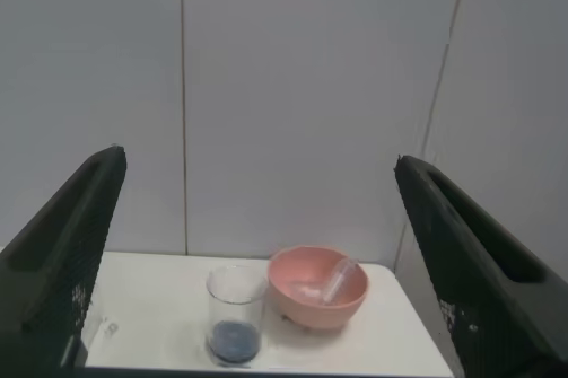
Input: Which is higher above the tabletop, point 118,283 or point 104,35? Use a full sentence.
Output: The one that's higher is point 104,35.
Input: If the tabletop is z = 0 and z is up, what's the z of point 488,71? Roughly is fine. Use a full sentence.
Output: Relative to the tabletop, the height of point 488,71 is 360 millimetres.
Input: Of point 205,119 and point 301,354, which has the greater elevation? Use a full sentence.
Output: The one that's higher is point 205,119.
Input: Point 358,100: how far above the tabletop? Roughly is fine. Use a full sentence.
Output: Relative to the tabletop, the height of point 358,100 is 310 millimetres.
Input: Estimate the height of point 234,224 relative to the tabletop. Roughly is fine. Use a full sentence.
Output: Point 234,224 is 74 millimetres above the tabletop.
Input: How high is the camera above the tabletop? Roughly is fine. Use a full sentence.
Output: The camera is 410 millimetres above the tabletop.
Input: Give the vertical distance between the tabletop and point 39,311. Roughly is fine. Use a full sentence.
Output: Measured up from the tabletop, point 39,311 is at 361 millimetres.
